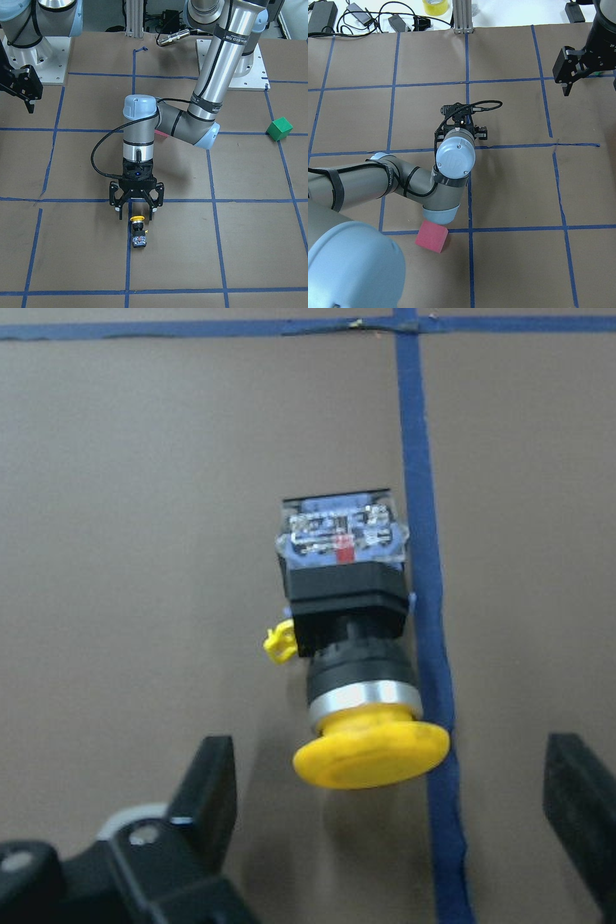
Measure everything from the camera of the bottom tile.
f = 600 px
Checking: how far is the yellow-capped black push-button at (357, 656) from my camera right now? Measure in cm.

around 15.0 cm

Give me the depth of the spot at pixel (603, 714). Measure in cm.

around 16.9 cm

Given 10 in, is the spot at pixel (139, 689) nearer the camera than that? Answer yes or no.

yes

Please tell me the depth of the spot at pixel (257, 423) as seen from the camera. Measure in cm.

around 22.4 cm

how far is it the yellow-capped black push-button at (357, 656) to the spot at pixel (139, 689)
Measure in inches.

around 2.8 in

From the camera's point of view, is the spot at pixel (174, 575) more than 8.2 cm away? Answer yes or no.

yes

